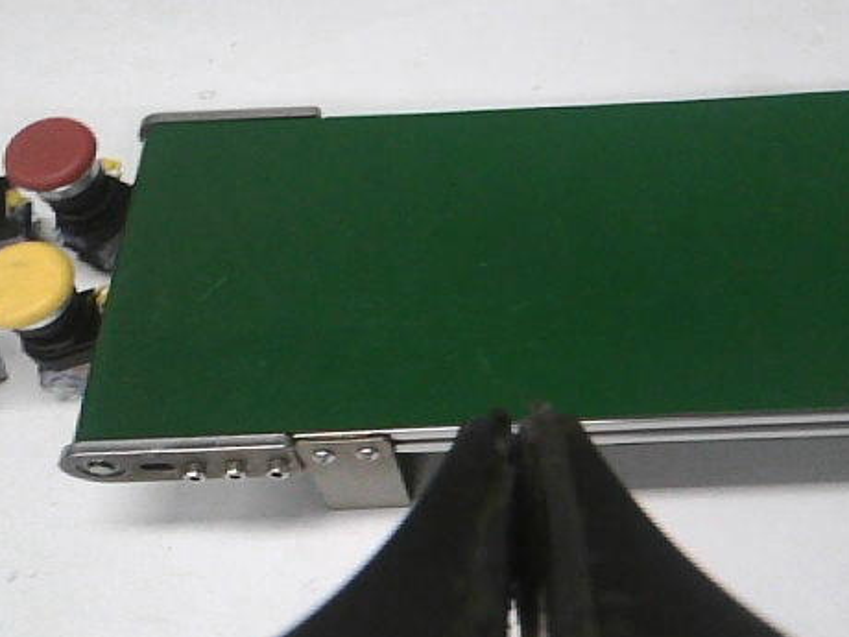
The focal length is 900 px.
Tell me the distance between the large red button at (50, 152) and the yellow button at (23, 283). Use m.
Looks like 0.06 m.
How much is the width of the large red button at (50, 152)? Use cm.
Probably around 4 cm.
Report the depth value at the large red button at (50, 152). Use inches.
I'd say 15 in.
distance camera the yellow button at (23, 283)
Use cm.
It's roughly 35 cm from the lens.
